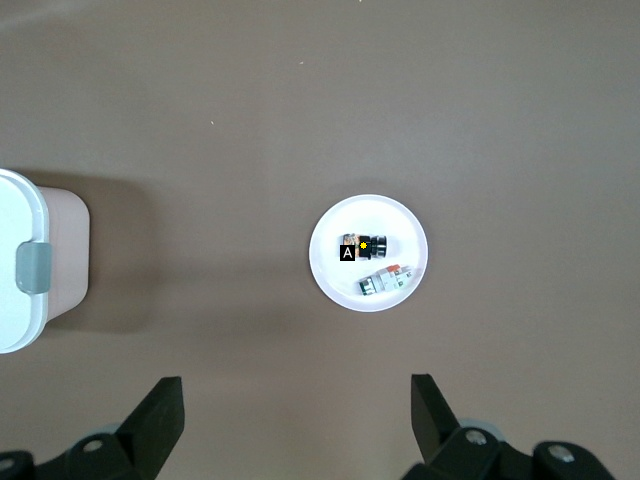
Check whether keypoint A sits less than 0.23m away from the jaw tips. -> no
